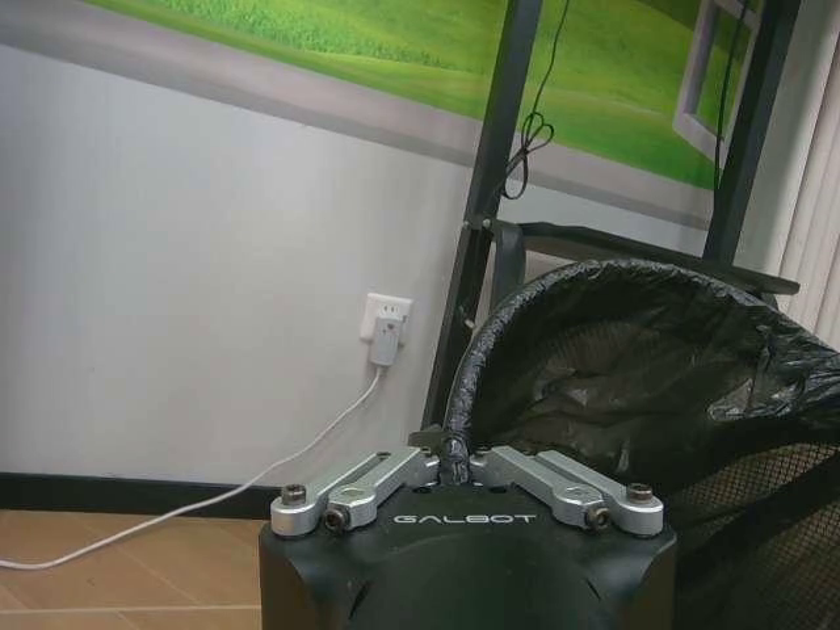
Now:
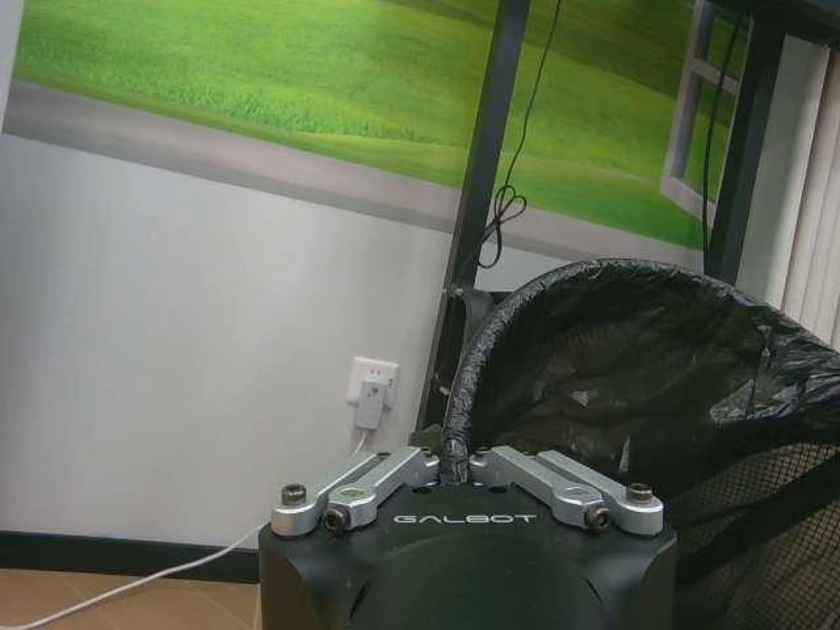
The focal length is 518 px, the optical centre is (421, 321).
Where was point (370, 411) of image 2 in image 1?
[385, 347]
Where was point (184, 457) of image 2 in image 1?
[195, 396]
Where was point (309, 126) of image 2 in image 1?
[319, 44]
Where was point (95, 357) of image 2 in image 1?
[96, 292]
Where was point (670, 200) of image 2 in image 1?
[682, 137]
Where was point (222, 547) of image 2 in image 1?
[238, 485]
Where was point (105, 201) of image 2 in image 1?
[99, 121]
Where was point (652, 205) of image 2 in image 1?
[665, 142]
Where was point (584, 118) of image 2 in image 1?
[603, 47]
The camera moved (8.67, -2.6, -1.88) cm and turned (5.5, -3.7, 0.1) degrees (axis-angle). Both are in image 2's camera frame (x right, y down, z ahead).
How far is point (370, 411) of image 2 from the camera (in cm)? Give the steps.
In image 1: (385, 347)
Lens distortion: small
With the camera's turn undone = (385, 347) rotated by (-5.5, 3.7, -0.1) degrees = (418, 397)
Shift in x = 418 - 370 = 48 px
Pixels from centre = 418 - 421 = -3 px
Depth = (focal length * move right - pixels from centre * move ahead) / shift = (518 * 8.67 - (-3) * (-1.88)) / 48 = (4491.06 - 5.64) / 48 = 4485.42 / 48 = 93.4 cm
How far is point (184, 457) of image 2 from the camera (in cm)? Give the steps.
In image 1: (195, 396)
Lens distortion: small
With the camera's turn undone = (195, 396) rotated by (-5.5, 3.7, -0.1) degrees = (230, 445)
Shift in x = 230 - 184 = 46 px
Pixels from centre = 230 - 421 = -191 px
Depth = (focal length * move right - pixels from centre * move ahead) / shift = (518 * 8.67 - (-191) * (-1.88)) / 46 = (4491.06 - 359.08) / 46 = 4131.98 / 46 = 89.8 cm
